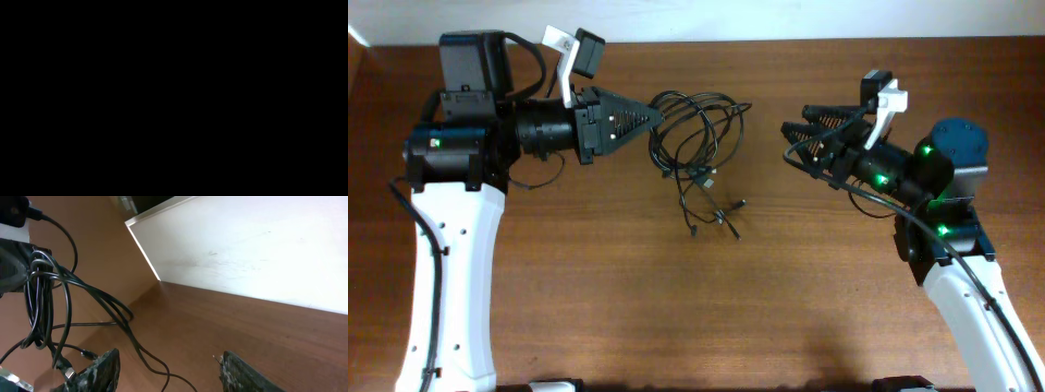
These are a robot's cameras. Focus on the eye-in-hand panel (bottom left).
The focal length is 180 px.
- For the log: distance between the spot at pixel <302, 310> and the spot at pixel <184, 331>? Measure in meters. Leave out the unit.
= 0.357
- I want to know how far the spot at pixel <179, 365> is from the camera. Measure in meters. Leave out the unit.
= 0.513
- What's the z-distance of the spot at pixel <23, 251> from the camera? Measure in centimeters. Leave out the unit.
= 21.2
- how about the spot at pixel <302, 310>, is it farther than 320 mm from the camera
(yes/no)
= Yes.
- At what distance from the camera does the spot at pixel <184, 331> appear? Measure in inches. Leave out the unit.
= 24.6
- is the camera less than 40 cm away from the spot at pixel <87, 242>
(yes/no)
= No.
